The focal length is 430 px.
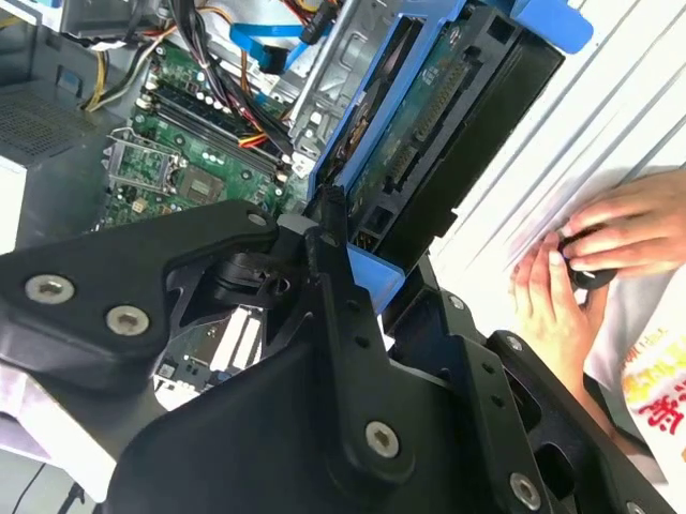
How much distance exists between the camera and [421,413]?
78 mm

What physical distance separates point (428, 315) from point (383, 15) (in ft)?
1.101

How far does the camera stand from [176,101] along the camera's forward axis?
0.404 meters

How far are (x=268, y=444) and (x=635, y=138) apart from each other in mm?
503

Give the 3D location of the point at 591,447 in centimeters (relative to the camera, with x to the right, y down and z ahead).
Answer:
(5.3, 4.0, 8.8)

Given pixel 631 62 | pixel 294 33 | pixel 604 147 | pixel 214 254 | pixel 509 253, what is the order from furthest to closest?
pixel 509 253 → pixel 604 147 → pixel 631 62 → pixel 294 33 → pixel 214 254

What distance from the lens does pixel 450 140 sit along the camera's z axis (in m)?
0.109

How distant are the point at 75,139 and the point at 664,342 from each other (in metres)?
0.748

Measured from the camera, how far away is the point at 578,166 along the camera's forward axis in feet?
1.464

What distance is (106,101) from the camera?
411 millimetres

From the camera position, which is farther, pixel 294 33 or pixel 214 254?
pixel 294 33

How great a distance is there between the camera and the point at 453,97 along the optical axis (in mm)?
105

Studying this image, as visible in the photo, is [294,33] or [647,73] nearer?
[294,33]

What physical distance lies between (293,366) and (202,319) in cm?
4.1

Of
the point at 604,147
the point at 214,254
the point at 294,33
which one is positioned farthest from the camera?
the point at 604,147

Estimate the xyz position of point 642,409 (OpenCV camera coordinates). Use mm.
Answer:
(422, 216, 587)

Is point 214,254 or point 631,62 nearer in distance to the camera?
point 214,254

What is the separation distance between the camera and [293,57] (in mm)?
354

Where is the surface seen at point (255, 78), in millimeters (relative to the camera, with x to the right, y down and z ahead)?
(-74, -154, 369)

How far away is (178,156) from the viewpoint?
44.2cm

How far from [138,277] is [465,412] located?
65mm

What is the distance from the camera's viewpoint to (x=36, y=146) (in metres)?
0.335

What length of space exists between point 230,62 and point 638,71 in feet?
1.272
